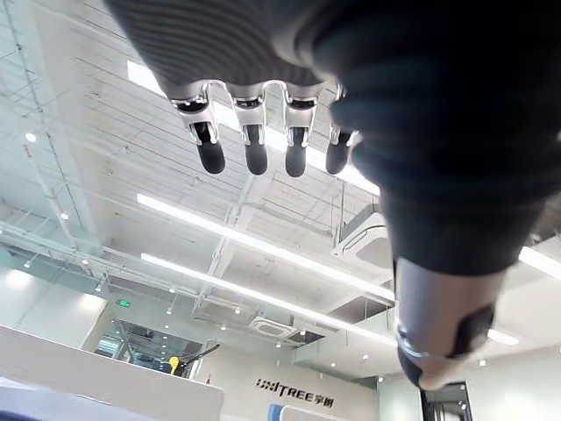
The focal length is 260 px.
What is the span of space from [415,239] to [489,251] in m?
0.013

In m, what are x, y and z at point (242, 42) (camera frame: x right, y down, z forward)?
(-0.010, -0.037, 0.056)

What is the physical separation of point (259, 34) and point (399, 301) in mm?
74

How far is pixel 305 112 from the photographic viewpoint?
0.391 feet

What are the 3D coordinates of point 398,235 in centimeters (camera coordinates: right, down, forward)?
(2.5, 0.4, 5.9)

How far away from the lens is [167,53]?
5.7 centimetres

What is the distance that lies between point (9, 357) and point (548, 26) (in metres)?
1.266

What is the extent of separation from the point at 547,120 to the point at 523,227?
0.056 feet

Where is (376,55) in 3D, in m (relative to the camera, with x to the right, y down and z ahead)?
(0.015, -0.027, 0.044)

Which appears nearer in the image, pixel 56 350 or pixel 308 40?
pixel 308 40

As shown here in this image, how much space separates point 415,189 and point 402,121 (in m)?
0.012

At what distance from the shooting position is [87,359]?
0.881 m

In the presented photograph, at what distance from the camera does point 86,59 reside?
2375mm

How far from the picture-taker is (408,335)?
0.220 feet

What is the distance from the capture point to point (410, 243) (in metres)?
0.056

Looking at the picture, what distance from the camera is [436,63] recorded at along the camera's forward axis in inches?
1.57

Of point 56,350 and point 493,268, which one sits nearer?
point 493,268

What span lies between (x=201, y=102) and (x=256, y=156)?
0.273 feet

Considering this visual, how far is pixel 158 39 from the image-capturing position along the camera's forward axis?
0.055 metres

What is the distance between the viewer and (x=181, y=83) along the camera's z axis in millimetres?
68

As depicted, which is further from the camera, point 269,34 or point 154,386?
point 154,386
